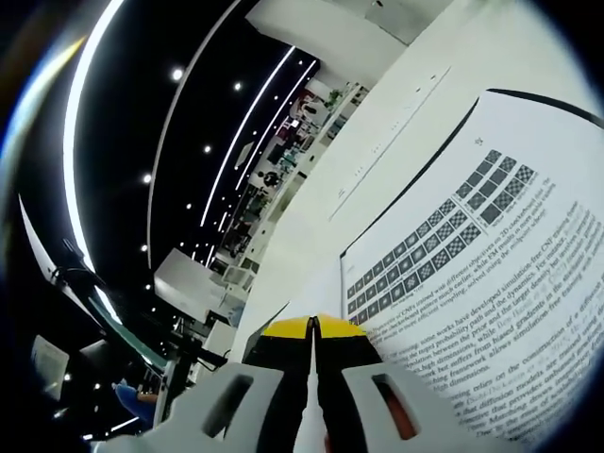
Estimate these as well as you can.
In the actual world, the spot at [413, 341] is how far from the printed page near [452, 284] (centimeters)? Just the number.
2.6
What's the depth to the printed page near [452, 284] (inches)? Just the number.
2.3
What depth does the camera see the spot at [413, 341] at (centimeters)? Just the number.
6.1
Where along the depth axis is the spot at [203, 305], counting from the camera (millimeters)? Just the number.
3474
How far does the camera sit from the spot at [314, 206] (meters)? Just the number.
0.399
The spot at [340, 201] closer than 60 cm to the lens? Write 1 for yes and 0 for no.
1
